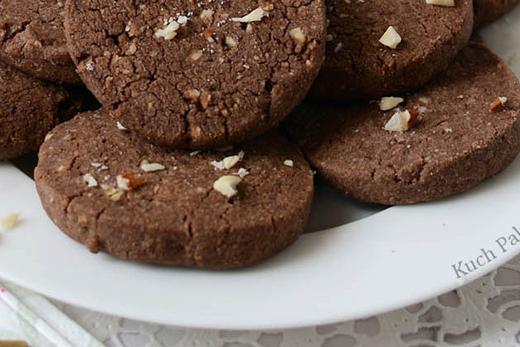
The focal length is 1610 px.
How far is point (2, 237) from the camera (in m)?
0.350
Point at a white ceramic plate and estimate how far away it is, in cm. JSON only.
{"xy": [340, 227], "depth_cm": 35.8}
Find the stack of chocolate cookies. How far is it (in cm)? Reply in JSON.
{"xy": [200, 21], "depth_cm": 36.9}
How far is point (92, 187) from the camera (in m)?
0.352
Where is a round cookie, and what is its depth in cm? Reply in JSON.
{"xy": [172, 195], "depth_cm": 35.1}
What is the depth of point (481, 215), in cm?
35.8
